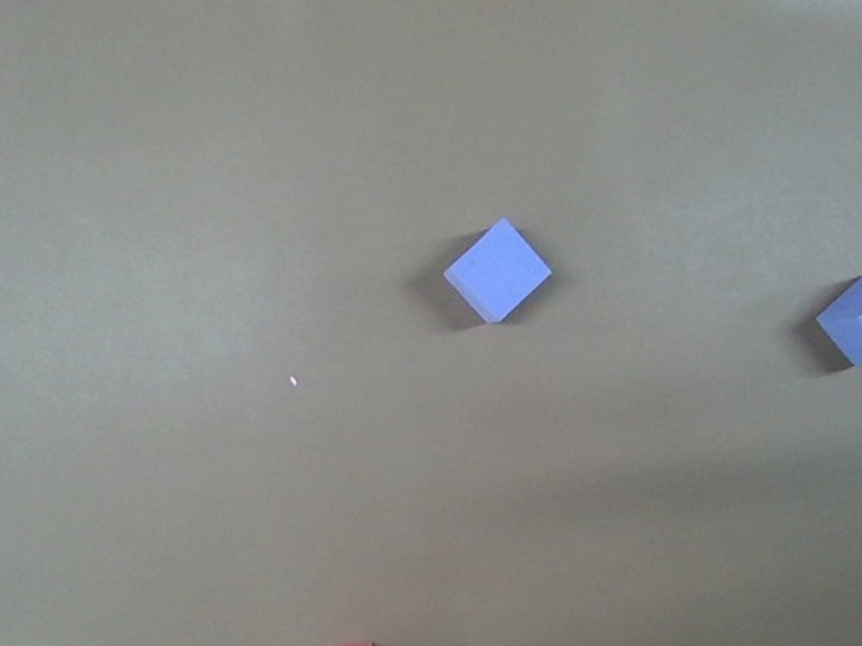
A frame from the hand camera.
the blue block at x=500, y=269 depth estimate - 57.6 centimeters
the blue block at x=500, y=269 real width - 6.6 centimeters
